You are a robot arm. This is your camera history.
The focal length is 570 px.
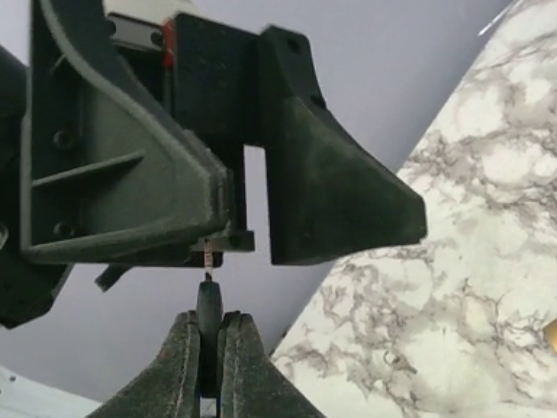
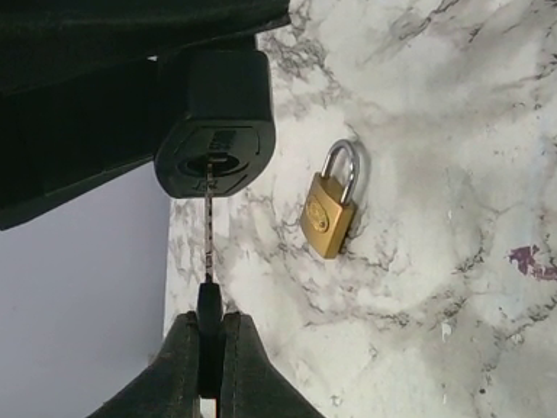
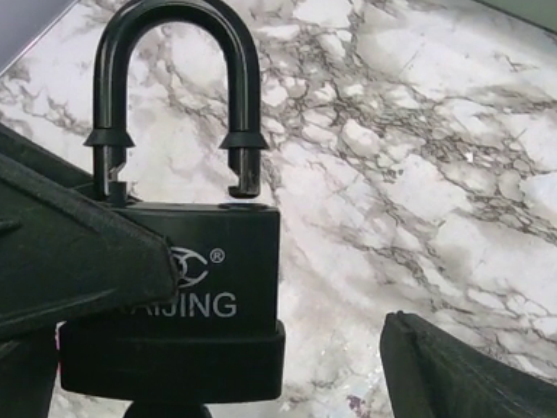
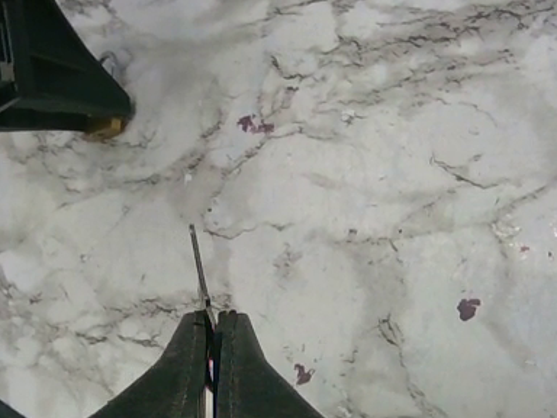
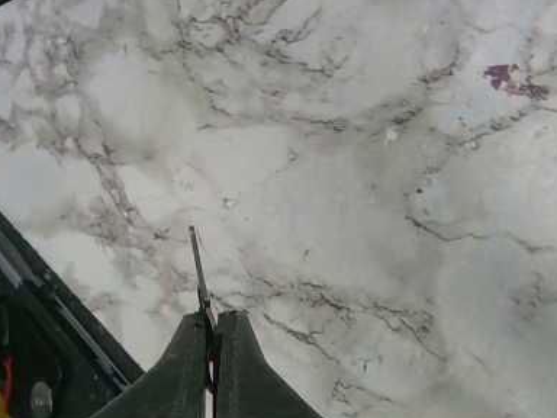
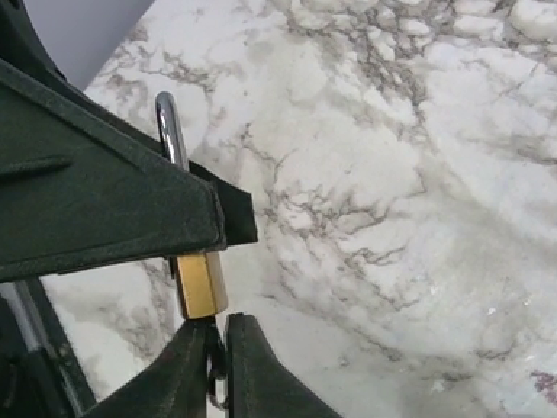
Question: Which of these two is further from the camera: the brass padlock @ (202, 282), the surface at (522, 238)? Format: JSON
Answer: {"result": "surface at (522, 238)"}

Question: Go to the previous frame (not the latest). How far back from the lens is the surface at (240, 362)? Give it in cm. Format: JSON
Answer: {"result_cm": 10.5}

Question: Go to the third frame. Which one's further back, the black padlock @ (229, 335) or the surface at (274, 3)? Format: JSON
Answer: {"result": "surface at (274, 3)"}

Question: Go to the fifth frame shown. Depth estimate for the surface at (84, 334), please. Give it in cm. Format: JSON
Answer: {"result_cm": 37.6}

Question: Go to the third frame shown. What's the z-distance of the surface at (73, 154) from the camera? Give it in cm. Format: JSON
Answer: {"result_cm": 53.7}

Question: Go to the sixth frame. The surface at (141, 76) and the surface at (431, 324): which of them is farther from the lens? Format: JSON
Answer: {"result": "surface at (141, 76)"}

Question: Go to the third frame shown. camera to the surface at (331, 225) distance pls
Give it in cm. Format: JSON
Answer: {"result_cm": 43.2}

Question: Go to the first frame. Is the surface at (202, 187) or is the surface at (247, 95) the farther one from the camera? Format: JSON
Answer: {"result": "surface at (247, 95)"}

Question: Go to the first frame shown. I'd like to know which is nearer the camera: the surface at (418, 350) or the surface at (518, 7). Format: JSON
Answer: {"result": "surface at (418, 350)"}

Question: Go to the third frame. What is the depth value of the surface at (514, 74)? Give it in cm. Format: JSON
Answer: {"result_cm": 45.2}

